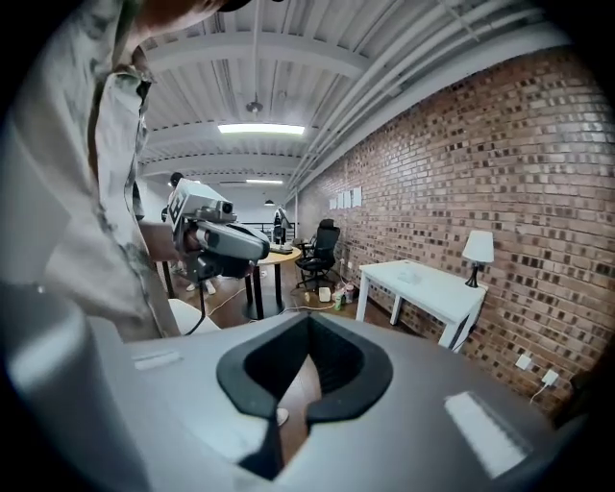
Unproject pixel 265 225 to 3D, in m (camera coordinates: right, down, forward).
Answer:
(-1.616, -0.638, 5.188)

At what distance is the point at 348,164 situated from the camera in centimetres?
233.9

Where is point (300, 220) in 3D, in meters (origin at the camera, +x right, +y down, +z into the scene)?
(-0.385, -0.918, 5.945)

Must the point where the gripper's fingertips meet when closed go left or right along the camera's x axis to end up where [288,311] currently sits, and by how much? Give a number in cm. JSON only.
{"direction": "left", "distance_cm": 25.5}

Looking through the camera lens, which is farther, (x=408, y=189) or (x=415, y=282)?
(x=408, y=189)

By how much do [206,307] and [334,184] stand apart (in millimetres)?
3101

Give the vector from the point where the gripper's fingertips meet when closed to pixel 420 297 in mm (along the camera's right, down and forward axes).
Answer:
(596, 239, 528)

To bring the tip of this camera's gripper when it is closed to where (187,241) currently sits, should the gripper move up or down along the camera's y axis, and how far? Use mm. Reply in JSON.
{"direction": "up", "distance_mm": 54}

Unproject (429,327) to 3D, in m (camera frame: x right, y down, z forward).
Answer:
(1.100, 0.780, 0.996)

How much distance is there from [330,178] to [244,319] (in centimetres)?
309.6

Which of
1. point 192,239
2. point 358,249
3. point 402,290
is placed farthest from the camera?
point 358,249

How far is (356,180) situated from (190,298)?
313.5cm

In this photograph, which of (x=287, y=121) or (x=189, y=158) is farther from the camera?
(x=189, y=158)

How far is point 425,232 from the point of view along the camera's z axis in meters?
1.11

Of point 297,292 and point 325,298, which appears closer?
point 325,298

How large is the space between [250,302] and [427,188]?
2422mm

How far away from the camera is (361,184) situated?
2.01 metres

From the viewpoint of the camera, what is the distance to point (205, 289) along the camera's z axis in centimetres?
202.3

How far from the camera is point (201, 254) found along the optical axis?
180mm

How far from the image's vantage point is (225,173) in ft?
14.40

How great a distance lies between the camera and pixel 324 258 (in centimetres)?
229.6

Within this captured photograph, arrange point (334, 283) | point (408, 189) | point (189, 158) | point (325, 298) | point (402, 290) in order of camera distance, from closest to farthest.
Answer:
1. point (402, 290)
2. point (408, 189)
3. point (325, 298)
4. point (334, 283)
5. point (189, 158)

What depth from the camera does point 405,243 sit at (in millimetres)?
1340

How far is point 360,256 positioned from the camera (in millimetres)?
2113

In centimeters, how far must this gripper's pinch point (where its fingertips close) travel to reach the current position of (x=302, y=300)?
204.0

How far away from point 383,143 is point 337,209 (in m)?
1.51

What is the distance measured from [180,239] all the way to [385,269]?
1215 mm
